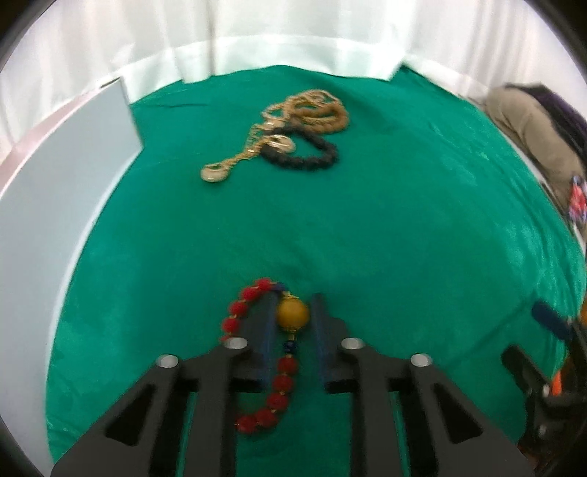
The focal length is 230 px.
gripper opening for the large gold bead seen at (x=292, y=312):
1.7 centimetres
